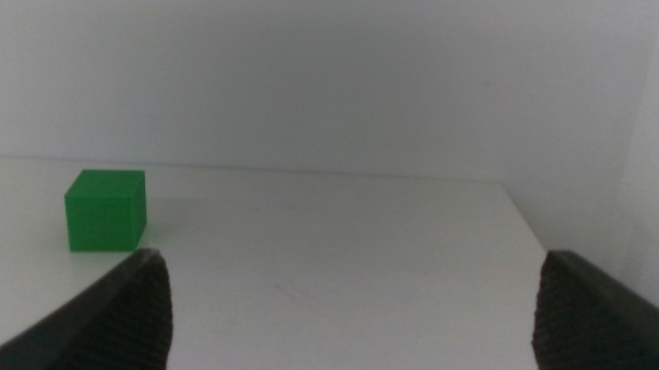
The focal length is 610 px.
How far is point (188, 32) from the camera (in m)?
0.613
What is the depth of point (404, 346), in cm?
40.7
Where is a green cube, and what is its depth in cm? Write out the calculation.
Position in the image: (105, 195)
Edges: (105, 170), (105, 250)
Size in pixels = 250 − 170 = 80 px
Real size ≈ 6.7 cm
Depth = focal length × real size / size in pixels = 610 × 6.7 / 80 = 51.1 cm
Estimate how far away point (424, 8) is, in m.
0.610
